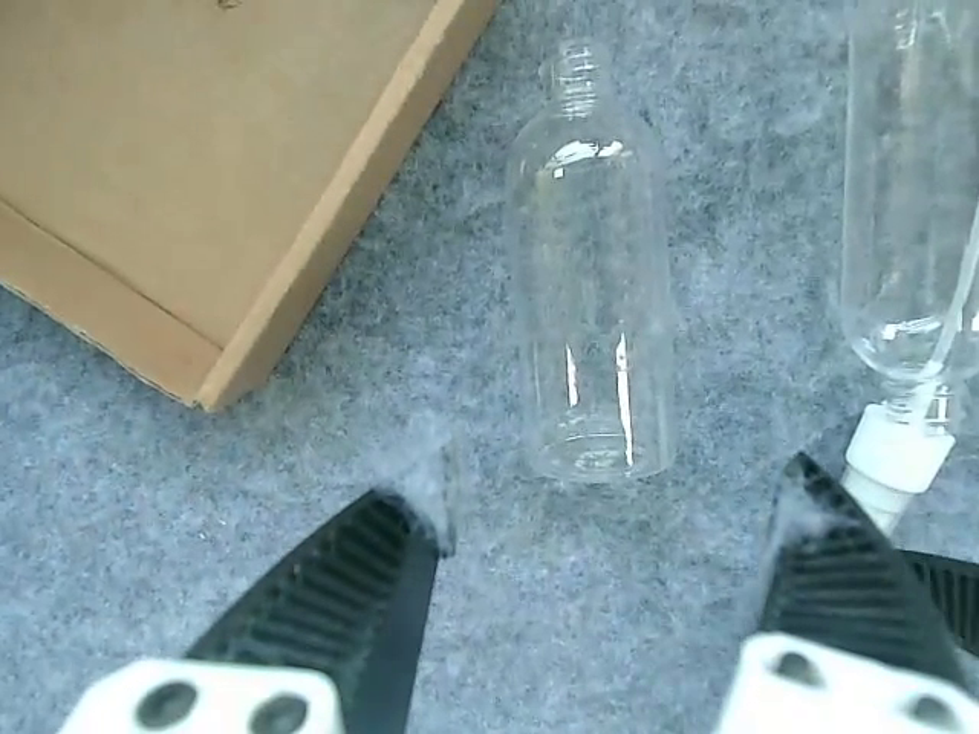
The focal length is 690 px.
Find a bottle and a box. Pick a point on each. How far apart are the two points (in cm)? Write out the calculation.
Bottle: pixel (595, 306), depth ≈ 20.7 cm
Box: pixel (340, 214), depth ≈ 17.5 cm
Difference across the image ≈ 7.3 cm
Depth difference = 20.7 − 17.5 = 3.2 cm
Straight-line distance = √(difference across the image² + depth difference²) = √(7.3² + 3.2²) = 8.0 cm
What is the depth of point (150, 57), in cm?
20.7
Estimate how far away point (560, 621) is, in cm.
22.4
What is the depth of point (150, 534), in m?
0.23
